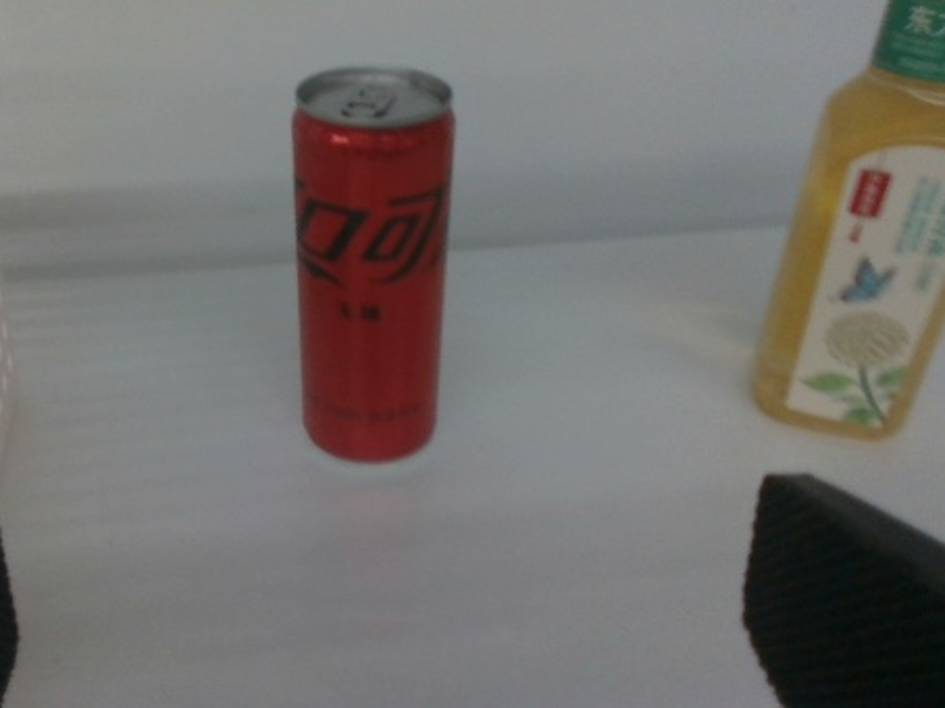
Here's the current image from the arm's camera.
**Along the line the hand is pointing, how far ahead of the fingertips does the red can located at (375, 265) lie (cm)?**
20.9cm.

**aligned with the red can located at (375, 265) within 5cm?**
Yep.

